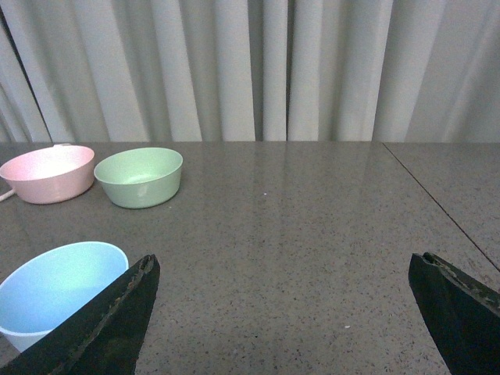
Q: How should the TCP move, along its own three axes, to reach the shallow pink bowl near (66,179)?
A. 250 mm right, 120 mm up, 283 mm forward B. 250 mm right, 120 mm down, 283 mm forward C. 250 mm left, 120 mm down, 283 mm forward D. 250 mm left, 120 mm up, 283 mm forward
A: C
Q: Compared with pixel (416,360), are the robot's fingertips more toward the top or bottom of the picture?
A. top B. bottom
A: A
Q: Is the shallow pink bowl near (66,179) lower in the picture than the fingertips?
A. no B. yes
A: A
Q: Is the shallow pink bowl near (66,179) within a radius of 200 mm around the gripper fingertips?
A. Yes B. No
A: B
